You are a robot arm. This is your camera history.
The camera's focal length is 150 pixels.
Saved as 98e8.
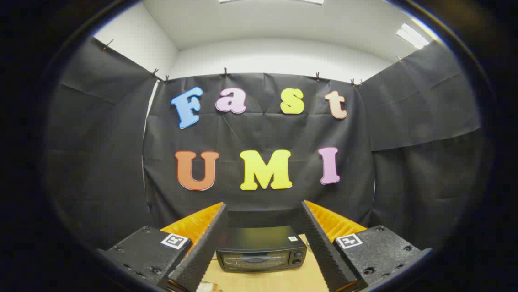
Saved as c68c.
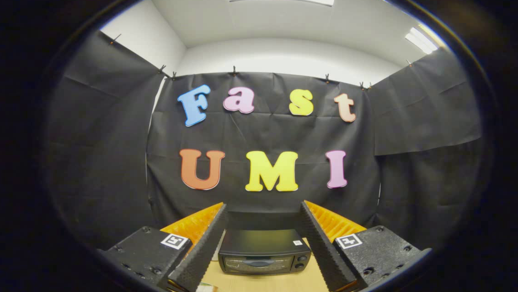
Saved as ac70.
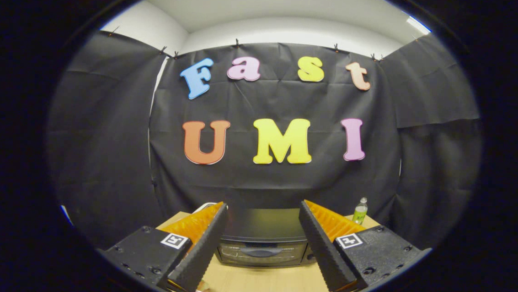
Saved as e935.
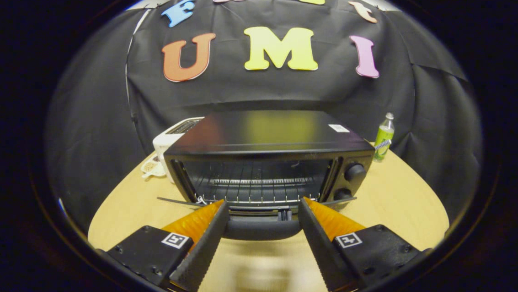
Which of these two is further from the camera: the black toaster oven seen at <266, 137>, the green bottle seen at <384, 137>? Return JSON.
{"result": "green bottle"}
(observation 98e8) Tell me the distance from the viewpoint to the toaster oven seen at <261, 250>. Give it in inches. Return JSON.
{"result_in": 16.0}
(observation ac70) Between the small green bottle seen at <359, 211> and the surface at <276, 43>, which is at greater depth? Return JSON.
{"result": "surface at <276, 43>"}
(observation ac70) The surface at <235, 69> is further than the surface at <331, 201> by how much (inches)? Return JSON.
{"result_in": 5.1}
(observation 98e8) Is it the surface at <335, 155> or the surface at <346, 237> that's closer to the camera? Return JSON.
{"result": "surface at <346, 237>"}
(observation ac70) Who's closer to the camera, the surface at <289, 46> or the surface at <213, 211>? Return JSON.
{"result": "surface at <213, 211>"}
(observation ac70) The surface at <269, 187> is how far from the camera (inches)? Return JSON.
{"result_in": 31.9}
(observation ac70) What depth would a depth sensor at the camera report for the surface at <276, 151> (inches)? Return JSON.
{"result_in": 33.2}
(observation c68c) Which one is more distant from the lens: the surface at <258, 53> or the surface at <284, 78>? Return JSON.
{"result": "surface at <258, 53>"}
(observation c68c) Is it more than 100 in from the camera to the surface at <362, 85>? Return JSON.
{"result": false}
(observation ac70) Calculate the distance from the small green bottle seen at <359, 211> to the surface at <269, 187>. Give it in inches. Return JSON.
{"result_in": 20.2}
